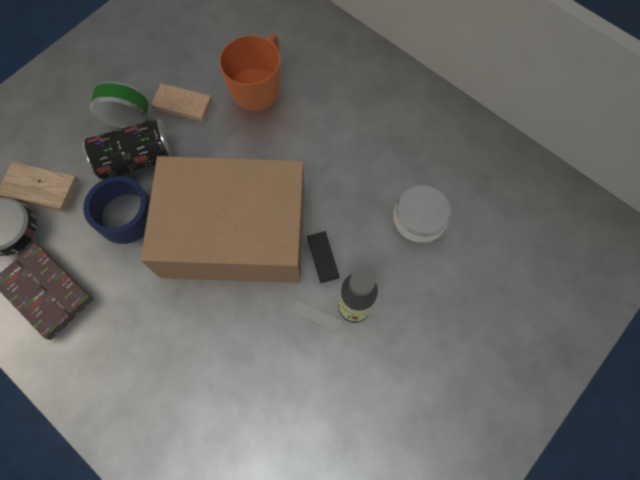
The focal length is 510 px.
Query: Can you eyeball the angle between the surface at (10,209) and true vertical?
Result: About 90°.
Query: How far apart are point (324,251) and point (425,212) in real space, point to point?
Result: About 16.3cm.
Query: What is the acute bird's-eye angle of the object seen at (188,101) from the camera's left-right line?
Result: About 16°.
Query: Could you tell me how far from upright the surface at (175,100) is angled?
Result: About 90°.
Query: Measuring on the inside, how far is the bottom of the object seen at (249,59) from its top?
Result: About 7.2cm.
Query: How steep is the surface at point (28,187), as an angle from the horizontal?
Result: About 0°.
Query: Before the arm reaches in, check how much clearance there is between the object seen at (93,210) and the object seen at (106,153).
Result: About 1.5cm.
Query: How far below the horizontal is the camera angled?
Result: About 70°.
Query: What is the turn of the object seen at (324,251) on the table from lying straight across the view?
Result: About 74°.
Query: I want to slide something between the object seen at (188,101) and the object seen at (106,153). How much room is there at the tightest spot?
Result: About 4.0cm.
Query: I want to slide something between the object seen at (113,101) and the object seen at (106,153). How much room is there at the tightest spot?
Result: About 1.3cm.
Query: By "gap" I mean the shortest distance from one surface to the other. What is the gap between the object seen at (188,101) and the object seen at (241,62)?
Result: About 3.3cm.
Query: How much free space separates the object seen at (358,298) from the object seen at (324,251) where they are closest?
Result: About 2.5cm.
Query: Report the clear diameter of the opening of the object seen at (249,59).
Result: About 9.2cm.
